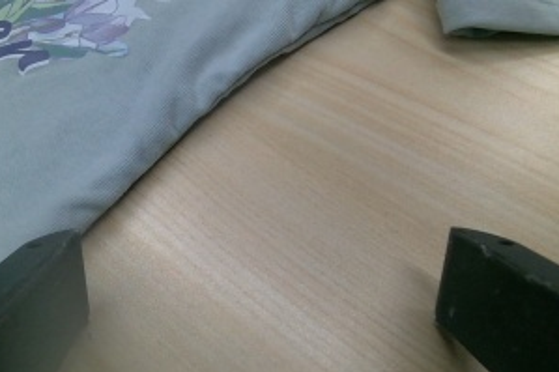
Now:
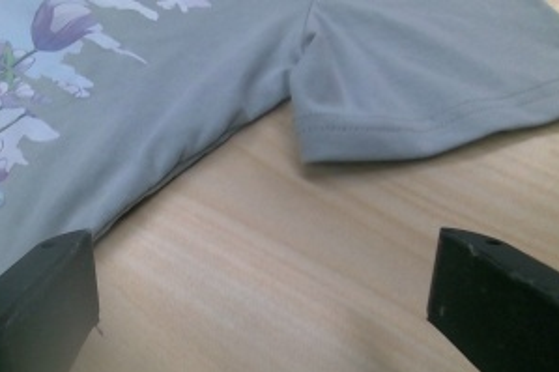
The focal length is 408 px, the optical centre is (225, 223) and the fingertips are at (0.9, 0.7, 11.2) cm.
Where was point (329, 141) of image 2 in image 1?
[480, 5]
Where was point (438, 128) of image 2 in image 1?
out of view
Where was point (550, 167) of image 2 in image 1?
out of view
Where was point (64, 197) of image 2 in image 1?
[196, 48]
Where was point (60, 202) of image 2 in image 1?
[192, 53]
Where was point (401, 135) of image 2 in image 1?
[552, 8]
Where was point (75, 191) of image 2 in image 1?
[209, 42]
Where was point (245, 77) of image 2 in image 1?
out of view
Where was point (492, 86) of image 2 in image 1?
out of view
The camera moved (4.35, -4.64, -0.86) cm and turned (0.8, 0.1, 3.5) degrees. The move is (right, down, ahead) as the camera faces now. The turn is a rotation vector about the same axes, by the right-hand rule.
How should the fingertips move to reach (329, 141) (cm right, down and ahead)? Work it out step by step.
Same point in image 1: (480, 5)
Lens distortion: small
With the camera's turn undone = (480, 5) rotated by (-0.8, -0.1, -3.5) degrees = (464, -2)
Disparity in y = -2 - 141 = -143 px
Pixels from centre = -2 - 223 = -225 px
Depth = (focal length * move down - pixels from centre * move ahead) / disparity = (408 * (-4.64) - (-225) * (-0.86)) / (-143) = (-1893.12 - 193.5) / (-143) = -2086.62 / (-143) = 14.6 cm
Right of the camera = (x - centre x) * depth / focal length = (329 - 225) * 14.6 / 408 = 3.7 cm
Down from the camera = (y - centre y) * depth / focal length = (141 - 223) * 14.6 / 408 = -2.9 cm
From the fingertips = (right, down, depth) - fingertips = (3.7, -2.9, 14.6) - (0.9, 0.7, 11.2) = (2.8, -3.6, 3.4) cm
If I closed now, would that point be between the fingertips? no
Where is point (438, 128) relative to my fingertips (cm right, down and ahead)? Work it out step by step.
Same point in image 1: out of view, so can't triangulate
Depth by eye ≈ 15.9 cm
Right of the camera = (x - centre x) * depth / focal length = (438 - 225) * 15.9 / 408 = 8.3 cm
Down from the camera = (y - centre y) * depth / focal length = (128 - 223) * 15.9 / 408 = -3.7 cm
From the fingertips = (right, down, depth) - fingertips = (8.3, -3.7, 15.9) - (0.9, 0.7, 11.2) = (7.4, -4.4, 4.7) cm
If I closed now, would that point be between the fingertips? no
